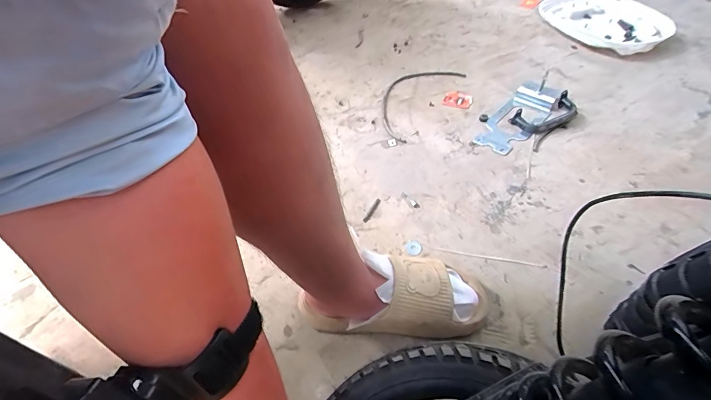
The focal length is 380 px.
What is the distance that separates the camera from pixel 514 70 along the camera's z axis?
1.002 m

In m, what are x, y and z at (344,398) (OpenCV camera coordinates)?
(-0.012, 0.210, 0.398)

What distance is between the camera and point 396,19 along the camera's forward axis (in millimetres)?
1257

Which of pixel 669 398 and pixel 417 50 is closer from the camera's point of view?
pixel 669 398

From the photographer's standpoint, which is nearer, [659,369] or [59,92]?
[659,369]

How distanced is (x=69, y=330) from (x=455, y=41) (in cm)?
115.2

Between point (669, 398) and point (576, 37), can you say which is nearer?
point (669, 398)

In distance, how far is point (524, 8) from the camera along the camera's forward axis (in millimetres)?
1210

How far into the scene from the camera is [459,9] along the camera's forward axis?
1321 mm

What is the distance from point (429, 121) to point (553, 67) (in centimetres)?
41.3

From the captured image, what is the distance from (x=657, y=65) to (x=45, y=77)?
1208mm

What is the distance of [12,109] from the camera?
14.3 centimetres

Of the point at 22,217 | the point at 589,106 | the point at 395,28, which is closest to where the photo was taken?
the point at 22,217

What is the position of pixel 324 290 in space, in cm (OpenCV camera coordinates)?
(-3.9, 11.3, 47.0)

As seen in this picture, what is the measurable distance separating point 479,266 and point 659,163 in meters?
0.459

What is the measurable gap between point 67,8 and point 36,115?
1.85 inches

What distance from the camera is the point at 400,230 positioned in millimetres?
701

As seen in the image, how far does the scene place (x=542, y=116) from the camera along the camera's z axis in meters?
0.881

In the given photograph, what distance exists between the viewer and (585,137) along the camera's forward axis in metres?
0.841

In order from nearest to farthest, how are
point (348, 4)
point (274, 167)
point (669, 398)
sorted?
point (669, 398)
point (274, 167)
point (348, 4)

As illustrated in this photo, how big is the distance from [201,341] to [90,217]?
92 mm

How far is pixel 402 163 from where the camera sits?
803 mm

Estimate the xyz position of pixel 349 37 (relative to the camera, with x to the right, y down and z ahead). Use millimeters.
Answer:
(-19, -523, 1210)
